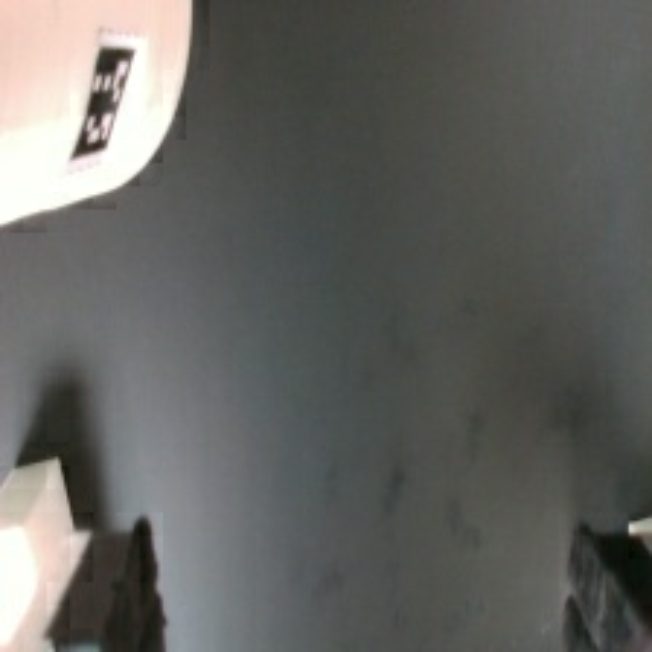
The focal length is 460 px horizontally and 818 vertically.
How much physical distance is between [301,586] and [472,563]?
85 mm

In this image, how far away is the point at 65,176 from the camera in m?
0.119

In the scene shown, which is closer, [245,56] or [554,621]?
[245,56]

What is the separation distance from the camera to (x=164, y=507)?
0.212m

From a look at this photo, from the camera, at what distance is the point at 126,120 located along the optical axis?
142 mm

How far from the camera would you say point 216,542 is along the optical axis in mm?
218

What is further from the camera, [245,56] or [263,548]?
[263,548]

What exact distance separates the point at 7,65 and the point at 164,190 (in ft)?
0.313

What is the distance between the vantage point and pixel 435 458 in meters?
0.215

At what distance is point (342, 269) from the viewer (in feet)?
0.638

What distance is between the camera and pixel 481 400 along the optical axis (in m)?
0.211

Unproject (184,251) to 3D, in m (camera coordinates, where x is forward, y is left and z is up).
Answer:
(0.189, 0.060, 0.016)

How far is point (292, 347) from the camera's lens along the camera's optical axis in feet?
0.657

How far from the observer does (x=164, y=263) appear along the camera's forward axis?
0.622ft

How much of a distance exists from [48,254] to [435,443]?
171mm

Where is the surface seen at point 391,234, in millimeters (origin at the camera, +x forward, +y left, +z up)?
(193, -26, 20)

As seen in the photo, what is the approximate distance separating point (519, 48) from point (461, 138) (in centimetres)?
2.9

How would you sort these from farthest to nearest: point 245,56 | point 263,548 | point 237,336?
point 263,548, point 237,336, point 245,56

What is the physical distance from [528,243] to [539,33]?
48 millimetres

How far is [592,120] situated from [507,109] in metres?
0.036

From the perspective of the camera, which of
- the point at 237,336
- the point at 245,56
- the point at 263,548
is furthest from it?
the point at 263,548

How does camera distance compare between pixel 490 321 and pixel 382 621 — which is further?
pixel 382 621

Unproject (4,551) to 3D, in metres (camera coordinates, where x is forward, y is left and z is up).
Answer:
(0.172, 0.123, -0.049)
